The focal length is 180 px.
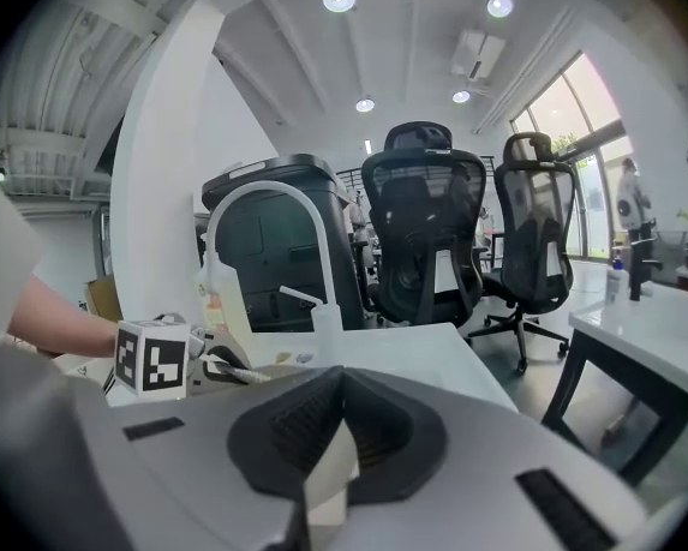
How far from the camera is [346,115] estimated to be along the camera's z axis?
4206 mm

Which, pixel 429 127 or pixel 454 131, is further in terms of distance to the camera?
pixel 454 131

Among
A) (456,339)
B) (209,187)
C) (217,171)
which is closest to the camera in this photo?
(456,339)

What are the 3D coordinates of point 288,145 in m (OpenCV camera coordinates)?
(-1.633, -3.806, 4.595)

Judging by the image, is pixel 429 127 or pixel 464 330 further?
pixel 464 330

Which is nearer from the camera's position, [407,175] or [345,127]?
[407,175]

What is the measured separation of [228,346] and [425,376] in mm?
314

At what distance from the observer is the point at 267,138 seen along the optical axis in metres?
2.313

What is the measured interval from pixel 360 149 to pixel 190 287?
19.041ft

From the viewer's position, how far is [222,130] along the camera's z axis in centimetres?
145.4

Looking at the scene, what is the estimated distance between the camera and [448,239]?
611mm

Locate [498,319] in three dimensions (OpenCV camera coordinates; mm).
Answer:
(1070, 302, 998)

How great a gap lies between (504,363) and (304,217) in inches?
47.95

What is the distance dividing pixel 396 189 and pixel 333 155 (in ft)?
17.654

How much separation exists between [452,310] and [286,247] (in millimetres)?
665

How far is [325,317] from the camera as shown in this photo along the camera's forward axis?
1.063 ft

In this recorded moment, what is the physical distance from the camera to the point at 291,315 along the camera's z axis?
0.600 m

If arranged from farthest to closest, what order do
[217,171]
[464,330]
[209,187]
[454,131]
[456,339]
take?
[454,131]
[217,171]
[464,330]
[209,187]
[456,339]

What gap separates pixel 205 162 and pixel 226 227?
1.404m

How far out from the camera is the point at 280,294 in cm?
59.2

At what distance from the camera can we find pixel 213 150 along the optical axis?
4.465 ft

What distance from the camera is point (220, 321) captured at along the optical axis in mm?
364

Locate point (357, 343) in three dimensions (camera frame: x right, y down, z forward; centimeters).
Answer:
(2.8, 14.7, 37.2)
